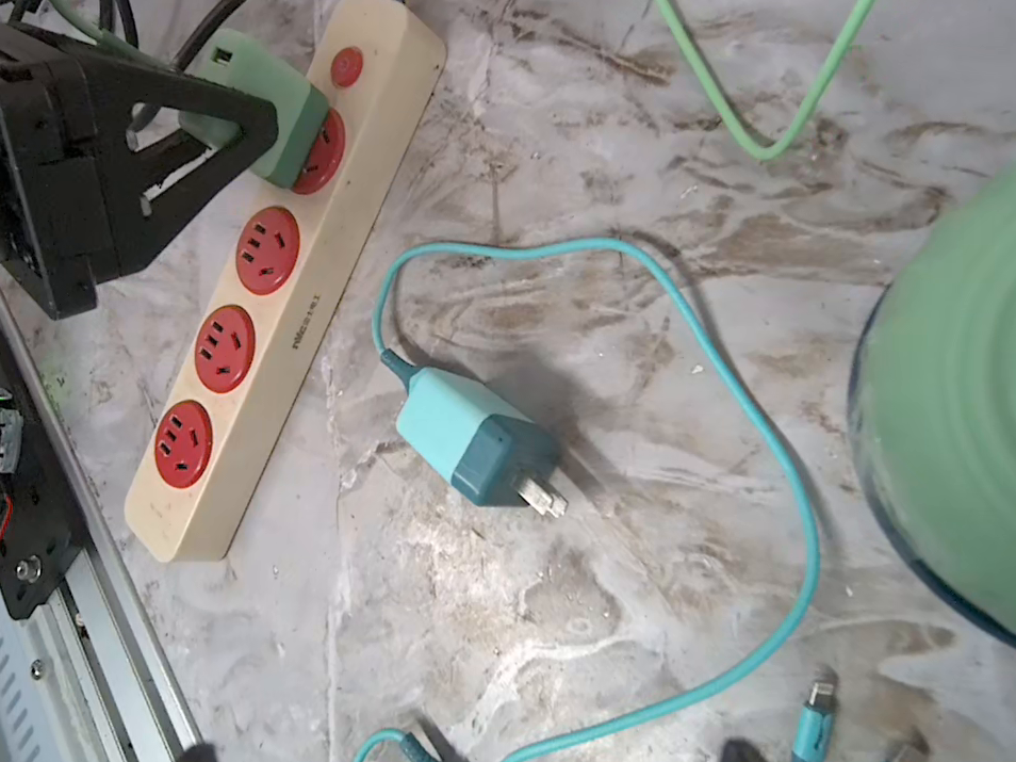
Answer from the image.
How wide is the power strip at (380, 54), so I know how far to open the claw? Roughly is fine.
That'd be about 2 inches.
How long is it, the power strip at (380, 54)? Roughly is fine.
Maybe 10 inches.
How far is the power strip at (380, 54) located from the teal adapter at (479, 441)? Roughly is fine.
6 inches or so.
